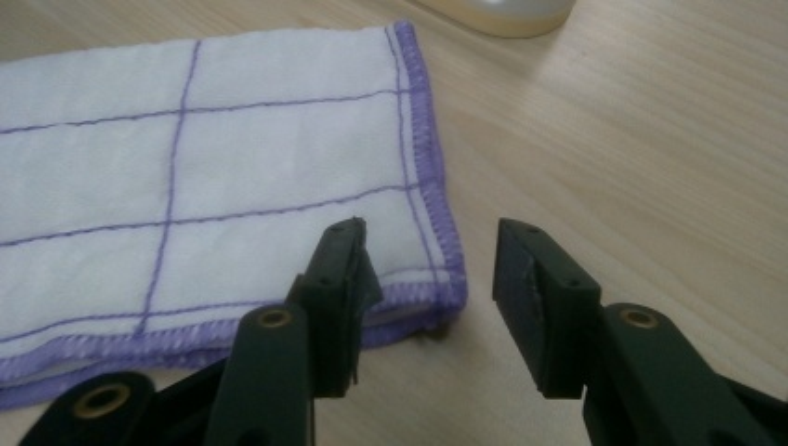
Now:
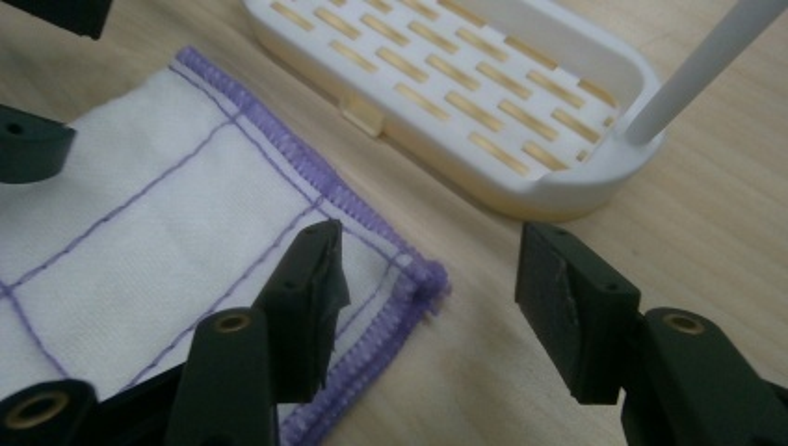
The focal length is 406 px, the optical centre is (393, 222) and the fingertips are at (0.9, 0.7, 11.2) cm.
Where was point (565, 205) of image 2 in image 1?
[529, 12]
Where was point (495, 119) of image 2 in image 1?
out of view
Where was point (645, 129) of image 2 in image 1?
out of view
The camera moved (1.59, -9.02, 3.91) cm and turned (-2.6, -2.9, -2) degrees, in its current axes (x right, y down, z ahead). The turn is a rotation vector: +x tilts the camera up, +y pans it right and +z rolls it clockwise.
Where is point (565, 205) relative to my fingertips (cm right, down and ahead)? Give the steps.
In image 1: (529, 12)
Lens distortion: small
Without the rotation = (529, 12) rotated by (2.6, 2.9, 2) degrees = (564, -11)
Shift in y = -11 - 205 = -216 px
Pixels from centre = -11 - 222 = -233 px
Depth = (focal length × move down - pixels from centre × move ahead) / shift = (406 × (-9.02) - (-233) × 3.91) / (-216) = (-3662.12 - (-911.03)) / (-216) = -2751.09 / (-216) = 12.7 cm
Right of the camera = (x - centre x) × depth / focal length = (565 - 393) × 12.7 / 406 = 5.4 cm
Down from the camera = (y - centre y) × depth / focal length = (205 - 222) × 12.7 / 406 = -0.5 cm
From the fingertips = (right, down, depth) - fingertips = (5.4, -0.5, 12.7) - (0.9, 0.7, 11.2) = (4.5, -1.2, 1.5) cm
Is that point where the fingertips would close? no
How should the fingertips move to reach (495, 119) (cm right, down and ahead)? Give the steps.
In image 1: out of view, so can't triangulate
Depth by eye ≈ 13.8 cm
Right of the camera = (x - centre x) × depth / focal length = (495 - 393) × 13.8 / 406 = 3.5 cm
Down from the camera = (y - centre y) × depth / focal length = (119 - 222) × 13.8 / 406 = -3.5 cm
From the fingertips = (right, down, depth) - fingertips = (3.5, -3.5, 13.8) - (0.9, 0.7, 11.2) = (2.6, -4.2, 2.6) cm
Is that point where the fingertips would close? no
